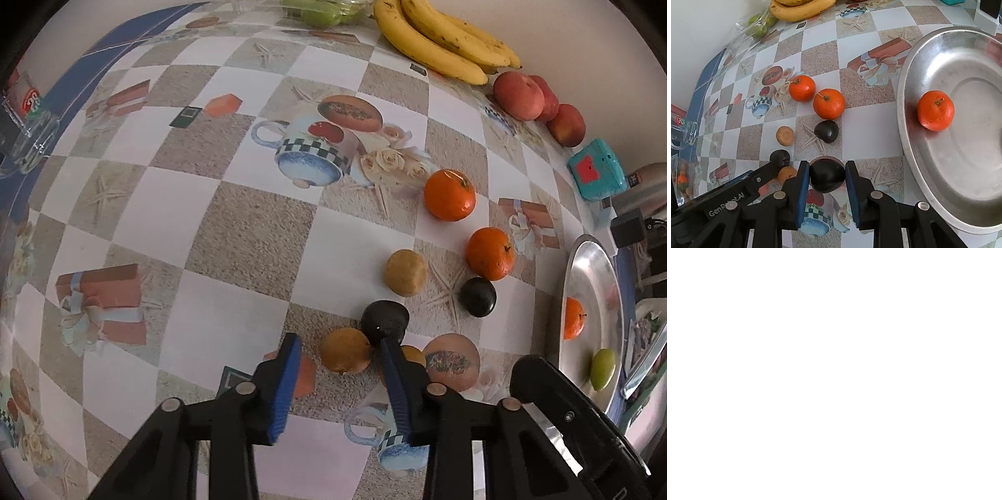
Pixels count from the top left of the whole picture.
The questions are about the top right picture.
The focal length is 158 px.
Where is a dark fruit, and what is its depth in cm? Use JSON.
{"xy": [826, 178], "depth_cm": 10.8}
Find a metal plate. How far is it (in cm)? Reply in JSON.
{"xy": [908, 82], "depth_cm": 13.6}
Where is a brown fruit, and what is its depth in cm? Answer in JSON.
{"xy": [785, 135], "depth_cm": 19.2}
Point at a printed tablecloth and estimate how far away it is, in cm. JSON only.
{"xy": [867, 128], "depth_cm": 17.1}
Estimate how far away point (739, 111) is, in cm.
28.7
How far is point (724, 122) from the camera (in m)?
0.306
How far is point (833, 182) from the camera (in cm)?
10.9
